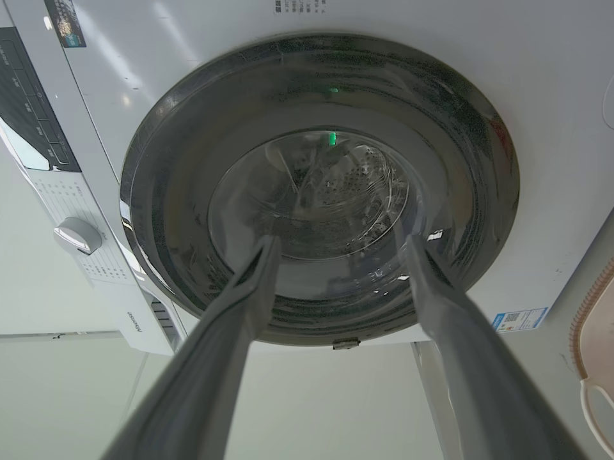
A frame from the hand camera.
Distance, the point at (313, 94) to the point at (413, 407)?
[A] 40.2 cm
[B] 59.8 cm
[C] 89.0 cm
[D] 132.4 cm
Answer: [D] 132.4 cm
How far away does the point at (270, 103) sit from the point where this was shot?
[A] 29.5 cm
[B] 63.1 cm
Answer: [A] 29.5 cm
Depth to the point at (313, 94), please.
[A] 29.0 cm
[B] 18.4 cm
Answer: [A] 29.0 cm
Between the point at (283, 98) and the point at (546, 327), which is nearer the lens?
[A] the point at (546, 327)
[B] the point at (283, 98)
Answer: [B] the point at (283, 98)
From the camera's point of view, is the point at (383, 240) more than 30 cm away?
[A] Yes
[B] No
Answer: [A] Yes
